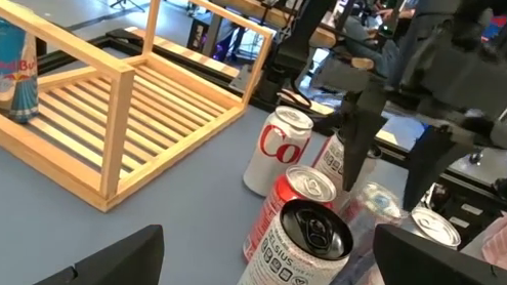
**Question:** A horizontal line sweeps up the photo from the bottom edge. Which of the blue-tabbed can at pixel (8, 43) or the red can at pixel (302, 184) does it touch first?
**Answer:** the red can

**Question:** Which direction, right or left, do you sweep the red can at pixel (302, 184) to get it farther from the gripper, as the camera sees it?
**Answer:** right

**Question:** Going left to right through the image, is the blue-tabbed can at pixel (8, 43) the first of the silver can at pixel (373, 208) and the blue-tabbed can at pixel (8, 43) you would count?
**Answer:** yes

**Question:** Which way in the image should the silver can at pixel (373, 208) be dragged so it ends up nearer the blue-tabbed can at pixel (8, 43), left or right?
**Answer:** left

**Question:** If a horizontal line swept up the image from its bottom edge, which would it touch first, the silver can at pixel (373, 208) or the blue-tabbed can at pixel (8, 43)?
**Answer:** the silver can

